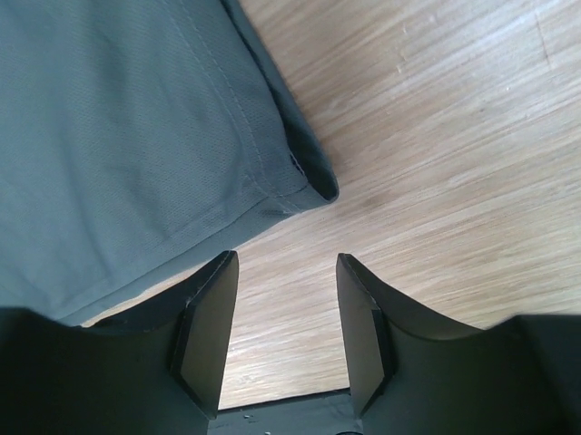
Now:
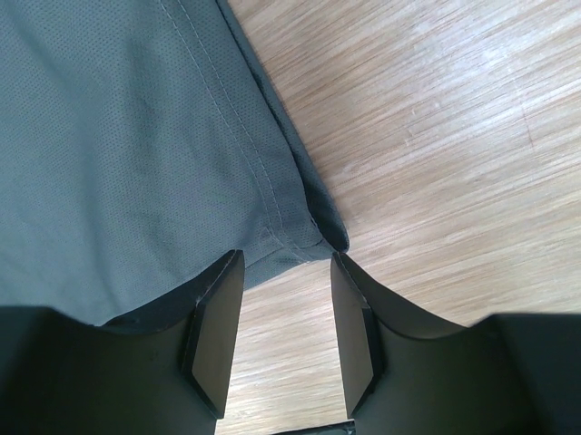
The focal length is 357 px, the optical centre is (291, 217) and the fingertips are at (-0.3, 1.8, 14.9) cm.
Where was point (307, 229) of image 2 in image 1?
[289, 172]
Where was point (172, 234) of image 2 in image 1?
[154, 189]
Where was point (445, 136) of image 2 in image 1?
[443, 57]
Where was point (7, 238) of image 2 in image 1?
out of view
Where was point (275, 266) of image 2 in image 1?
[262, 220]
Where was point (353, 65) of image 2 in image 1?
out of view
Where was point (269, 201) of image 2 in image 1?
[248, 146]
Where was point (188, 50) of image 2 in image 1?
out of view
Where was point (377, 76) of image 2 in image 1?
out of view
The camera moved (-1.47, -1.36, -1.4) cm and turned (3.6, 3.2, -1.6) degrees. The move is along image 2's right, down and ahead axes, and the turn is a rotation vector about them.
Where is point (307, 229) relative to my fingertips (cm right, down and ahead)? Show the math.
Same point in image 1: (289, 172)
Lens distortion: small
With the camera's turn undone = (289, 172) rotated by (-3.6, -3.2, 1.6) degrees = (270, 194)
Disparity in x = 270 - 307 = -37 px
Pixels from centre = 270 - 291 = -21 px
Depth = (focal length * move right - pixels from centre * move ahead) / disparity = (357 * (-1.47) - (-21) * (-1.4)) / (-37) = (-524.79 - 29.4) / (-37) = -554.19 / (-37) = 15.0 cm
Right of the camera = (x - centre x) * depth / focal length = (307 - 291) * 15.0 / 357 = 0.7 cm
Down from the camera = (y - centre y) * depth / focal length = (229 - 217) * 15.0 / 357 = 0.5 cm
From the fingertips = (right, down, depth) - fingertips = (0.7, 0.5, 15.0) - (-0.3, 1.8, 14.9) = (1.0, -1.3, 0.1) cm
Would the fingertips close on that exact spot? maybe
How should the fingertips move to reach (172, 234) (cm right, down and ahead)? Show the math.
Same point in image 1: (154, 189)
Lens distortion: small
With the camera's turn undone = (154, 189) rotated by (-3.6, -3.2, 1.6) degrees = (132, 207)
Disparity in x = 132 - 172 = -40 px
Pixels from centre = 132 - 291 = -159 px
Depth = (focal length * move right - pixels from centre * move ahead) / disparity = (357 * (-1.47) - (-159) * (-1.4)) / (-40) = (-524.79 - 222.6) / (-40) = -747.39 / (-40) = 18.7 cm
Right of the camera = (x - centre x) * depth / focal length = (172 - 291) * 18.7 / 357 = -6.2 cm
Down from the camera = (y - centre y) * depth / focal length = (234 - 217) * 18.7 / 357 = 0.9 cm
From the fingertips = (right, down, depth) - fingertips = (-6.2, 0.9, 18.7) - (-0.3, 1.8, 14.9) = (-5.9, -0.9, 3.8) cm
Would the fingertips close on that exact spot? no
